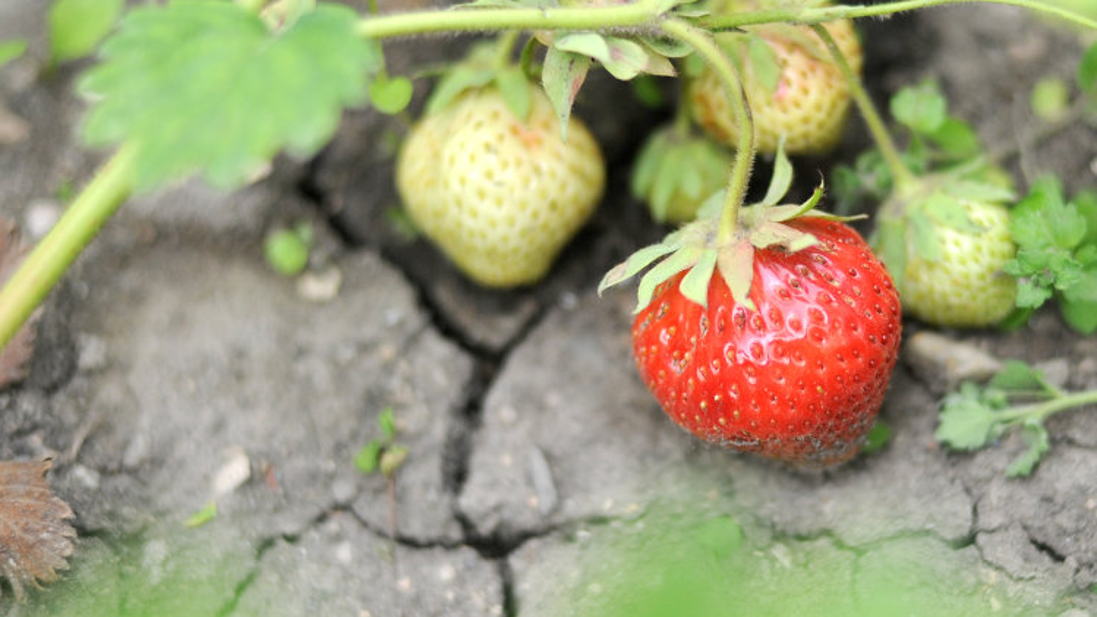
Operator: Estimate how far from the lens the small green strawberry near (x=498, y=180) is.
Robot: ~19.8 cm.
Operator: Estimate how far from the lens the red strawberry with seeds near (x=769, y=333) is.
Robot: ~17.8 cm.
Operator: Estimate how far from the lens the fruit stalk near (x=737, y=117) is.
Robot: ~17.4 cm.
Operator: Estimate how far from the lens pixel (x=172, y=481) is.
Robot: ~19.7 cm.
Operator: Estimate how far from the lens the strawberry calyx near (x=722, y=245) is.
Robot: ~18.0 cm.
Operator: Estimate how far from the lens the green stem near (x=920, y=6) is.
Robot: ~17.6 cm.
